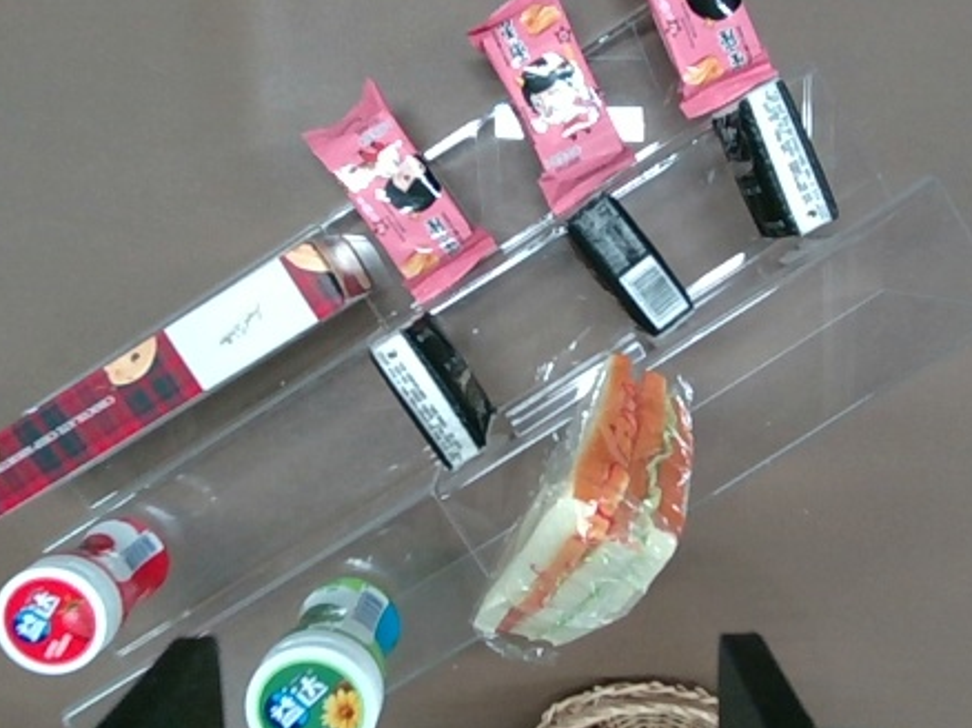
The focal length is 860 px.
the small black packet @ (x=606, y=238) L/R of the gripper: Right
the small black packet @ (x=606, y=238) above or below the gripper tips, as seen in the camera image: Above
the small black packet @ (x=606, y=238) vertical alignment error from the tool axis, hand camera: 0.073 m up
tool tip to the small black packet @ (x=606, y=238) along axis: 0.278 m
